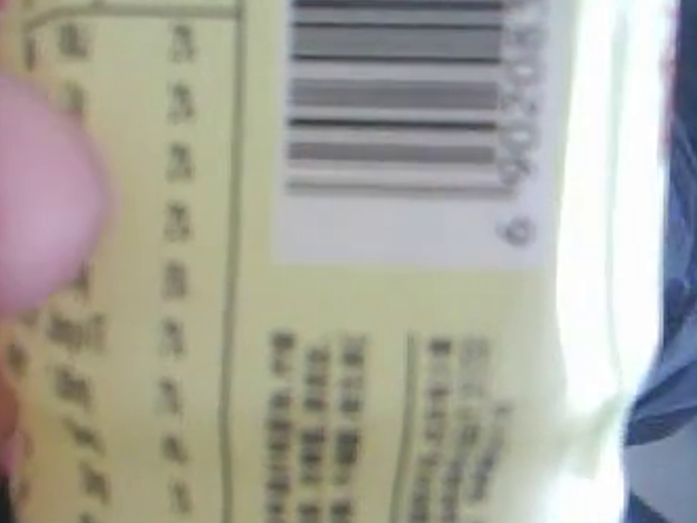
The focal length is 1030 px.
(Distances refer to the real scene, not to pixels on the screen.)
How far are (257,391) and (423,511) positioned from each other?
16 millimetres

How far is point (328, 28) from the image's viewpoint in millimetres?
72

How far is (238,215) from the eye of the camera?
7.3 centimetres

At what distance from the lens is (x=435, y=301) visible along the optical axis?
75 mm

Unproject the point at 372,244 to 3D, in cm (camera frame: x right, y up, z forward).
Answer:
(0.2, 0.1, 7.4)

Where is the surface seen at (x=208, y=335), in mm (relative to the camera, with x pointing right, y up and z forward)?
(-10, -5, 75)

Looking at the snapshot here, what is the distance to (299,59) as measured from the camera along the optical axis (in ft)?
0.24

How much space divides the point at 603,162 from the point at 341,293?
21 mm

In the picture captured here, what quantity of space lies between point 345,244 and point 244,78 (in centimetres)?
1.4

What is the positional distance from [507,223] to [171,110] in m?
0.03

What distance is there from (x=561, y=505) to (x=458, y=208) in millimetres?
24

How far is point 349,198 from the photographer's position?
0.241ft

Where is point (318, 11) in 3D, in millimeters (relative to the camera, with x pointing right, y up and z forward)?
(-2, 17, 72)

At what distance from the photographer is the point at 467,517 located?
78 millimetres

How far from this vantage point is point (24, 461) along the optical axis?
82 millimetres

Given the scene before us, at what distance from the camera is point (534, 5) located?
2.83 inches

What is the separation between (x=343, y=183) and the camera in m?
0.07
